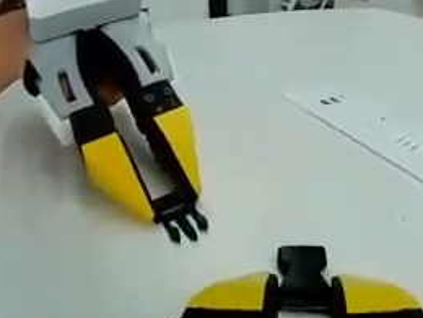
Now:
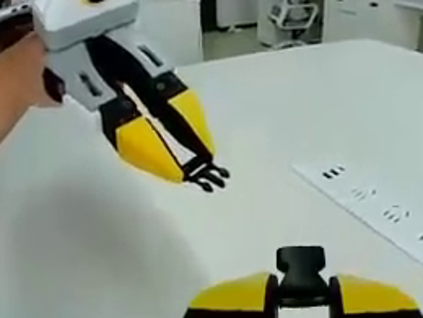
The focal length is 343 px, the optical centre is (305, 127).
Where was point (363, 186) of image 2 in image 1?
[370, 114]
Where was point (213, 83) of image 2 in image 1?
[210, 34]
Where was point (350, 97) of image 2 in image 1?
[358, 45]
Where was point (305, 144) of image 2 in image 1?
[303, 78]
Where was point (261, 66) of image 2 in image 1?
[270, 23]
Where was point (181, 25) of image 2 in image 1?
[189, 6]
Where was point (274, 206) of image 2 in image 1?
[257, 129]
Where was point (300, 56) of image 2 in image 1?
[310, 16]
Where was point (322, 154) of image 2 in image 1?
[324, 87]
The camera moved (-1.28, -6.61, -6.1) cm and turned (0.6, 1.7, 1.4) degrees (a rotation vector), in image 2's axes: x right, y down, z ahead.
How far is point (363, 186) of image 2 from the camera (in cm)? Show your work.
Same point in image 1: (370, 114)
Lens distortion: small
With the camera's turn undone = (370, 114) rotated by (-0.6, -1.7, -1.4) degrees = (359, 116)
Disparity in y = 116 - 186 = -70 px
Pixels from centre = 116 - 127 = -11 px
Depth = (focal length · move down - pixels from centre · move ahead) / disparity = (343 · (-6.61) - (-11) · (-6.1)) / (-70) = (-2267.23 - 67.1) / (-70) = -2334.33 / (-70) = 33.3 cm
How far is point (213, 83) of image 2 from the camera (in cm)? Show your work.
Same point in image 1: (210, 34)
Lens distortion: too large to triangulate
Depth ≈ 59.3 cm
